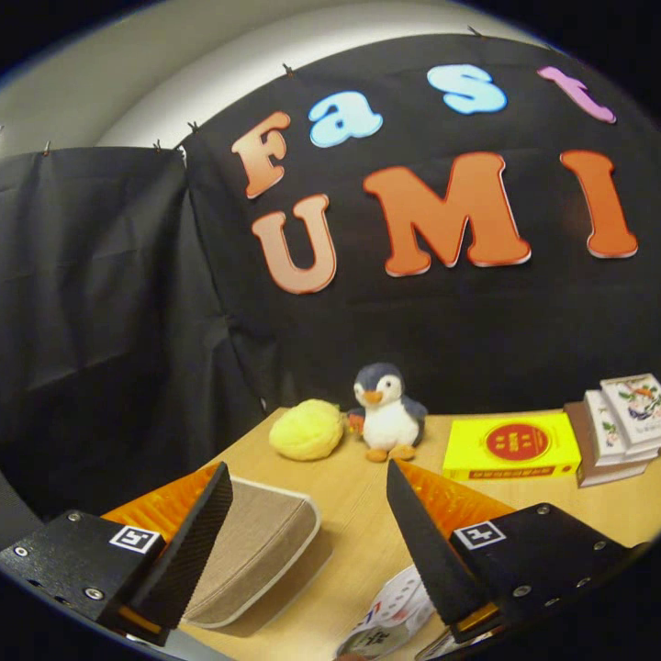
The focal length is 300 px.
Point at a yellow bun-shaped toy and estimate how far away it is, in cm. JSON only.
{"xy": [308, 428], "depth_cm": 59.9}
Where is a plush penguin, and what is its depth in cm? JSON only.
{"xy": [390, 419], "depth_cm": 55.7}
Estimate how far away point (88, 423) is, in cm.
74.5
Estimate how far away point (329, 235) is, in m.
0.811
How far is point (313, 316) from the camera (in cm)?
95.2
